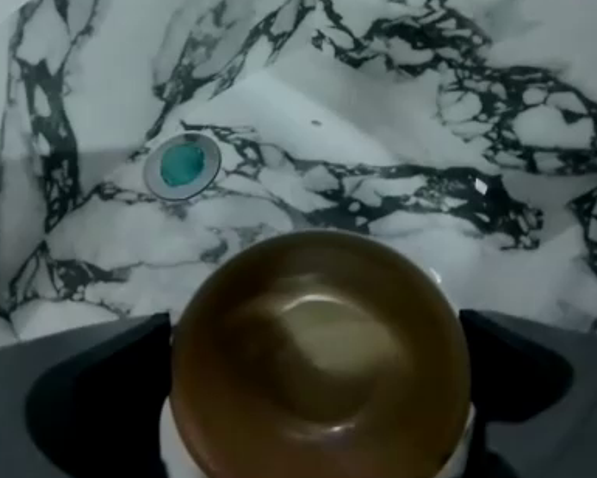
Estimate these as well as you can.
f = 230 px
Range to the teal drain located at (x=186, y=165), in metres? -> 0.159
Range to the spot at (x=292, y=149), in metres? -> 0.166
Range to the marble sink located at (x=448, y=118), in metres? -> 0.167
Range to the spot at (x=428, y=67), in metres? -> 0.144
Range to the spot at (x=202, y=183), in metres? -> 0.156
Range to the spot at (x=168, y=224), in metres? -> 0.146
